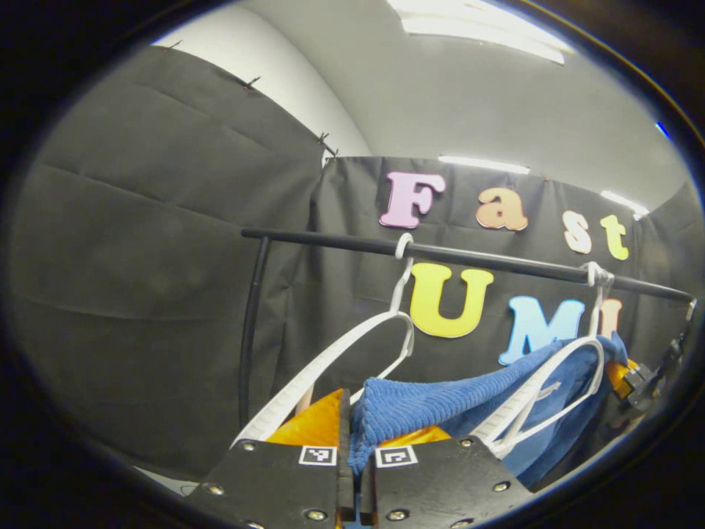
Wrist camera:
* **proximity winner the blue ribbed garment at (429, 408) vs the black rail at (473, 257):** The blue ribbed garment.
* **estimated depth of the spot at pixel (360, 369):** 81.6 centimeters.
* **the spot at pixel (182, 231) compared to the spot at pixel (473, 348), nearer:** The spot at pixel (182, 231).
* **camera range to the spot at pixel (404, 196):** 104.1 centimeters.
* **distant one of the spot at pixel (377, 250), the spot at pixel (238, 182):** The spot at pixel (238, 182).
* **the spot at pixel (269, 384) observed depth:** 84.7 centimeters.
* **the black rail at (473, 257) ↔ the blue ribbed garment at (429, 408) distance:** 18.7 centimeters.
